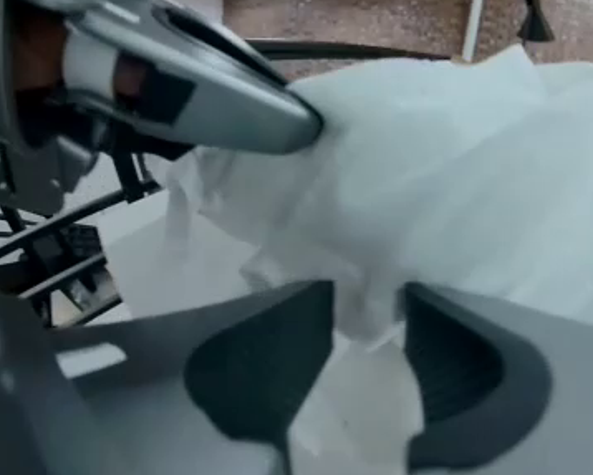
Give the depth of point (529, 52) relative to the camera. Somewhere near 1.25 m.
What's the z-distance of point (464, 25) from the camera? I'd estimate 1.57 m.
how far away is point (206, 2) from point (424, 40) Looks like 5.20 m.
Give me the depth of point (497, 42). Estimated at 1.42 m.
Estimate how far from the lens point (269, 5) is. About 3.44 m from the camera.
